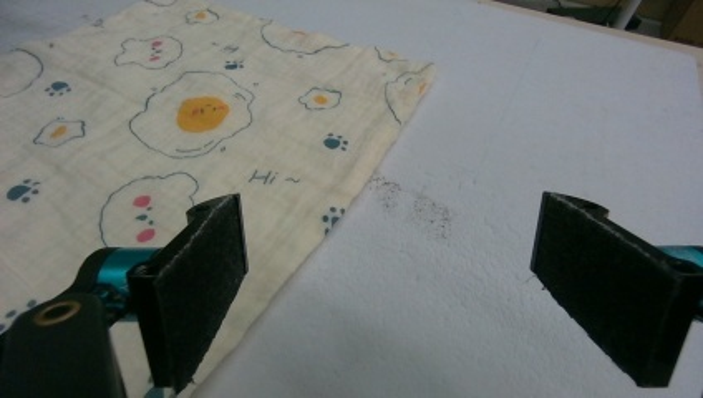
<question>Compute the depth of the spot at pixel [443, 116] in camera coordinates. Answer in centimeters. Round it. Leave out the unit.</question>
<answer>24</answer>
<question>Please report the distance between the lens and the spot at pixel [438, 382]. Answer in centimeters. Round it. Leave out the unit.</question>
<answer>13</answer>
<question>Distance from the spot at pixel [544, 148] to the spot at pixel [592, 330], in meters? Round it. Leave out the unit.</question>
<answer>0.17</answer>
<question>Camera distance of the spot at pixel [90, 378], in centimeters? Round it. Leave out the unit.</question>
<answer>5</answer>
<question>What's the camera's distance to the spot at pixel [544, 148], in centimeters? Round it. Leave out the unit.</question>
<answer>22</answer>
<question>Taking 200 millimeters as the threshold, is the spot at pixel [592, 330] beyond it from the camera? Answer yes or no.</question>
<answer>No.</answer>
